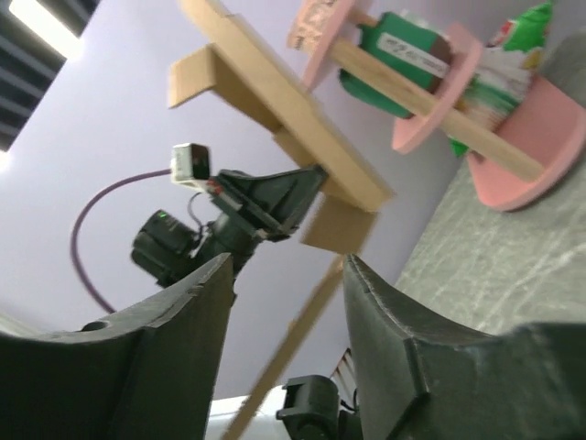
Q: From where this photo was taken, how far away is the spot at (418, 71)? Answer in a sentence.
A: The range from the camera to the spot at (418, 71) is 48 centimetres.
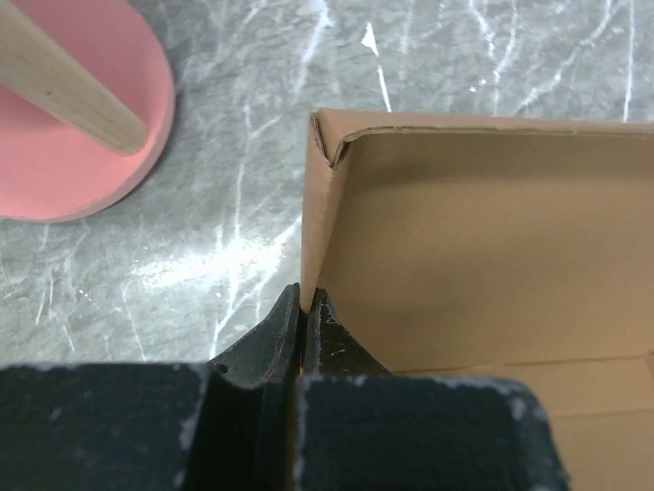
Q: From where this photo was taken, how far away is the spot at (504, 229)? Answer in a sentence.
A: The range from the camera to the spot at (504, 229) is 16 centimetres.
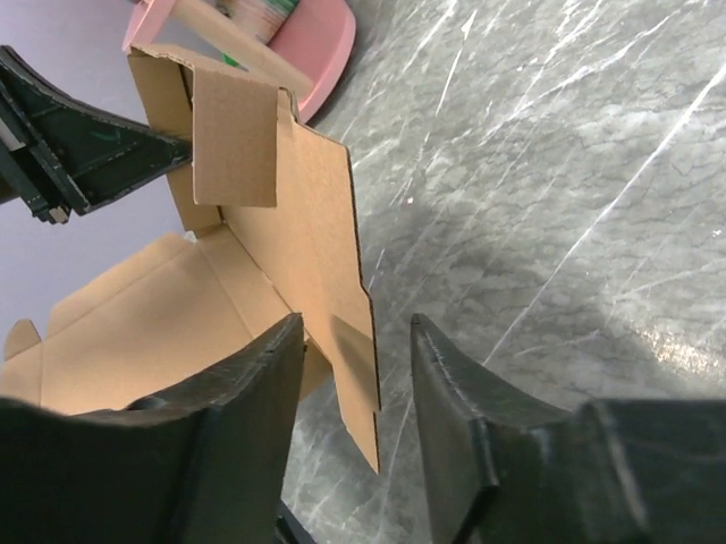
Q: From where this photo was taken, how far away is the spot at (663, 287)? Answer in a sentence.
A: The range from the camera to the spot at (663, 287) is 20 centimetres.
